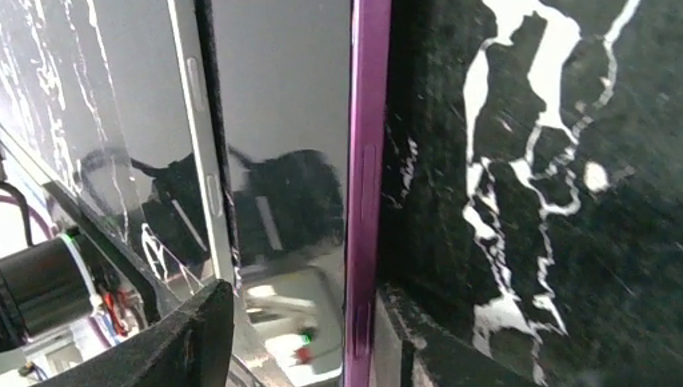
Find the real distance, not the image one, between pixel <298, 159> and pixel <59, 268>. Spell it out. -> Thirty-one centimetres.
Find the real distance, not the image one, between pixel <227, 328> and pixel <164, 83>. Spell it out. -> Nine centimetres.
Find the real distance, not the image one, between pixel <648, 268> and pixel <139, 315>. Spell it out. -> Thirty-three centimetres.
How far does pixel <59, 268> lie from the point of view of this shot? Spell it out. -> Thirty-nine centimetres.
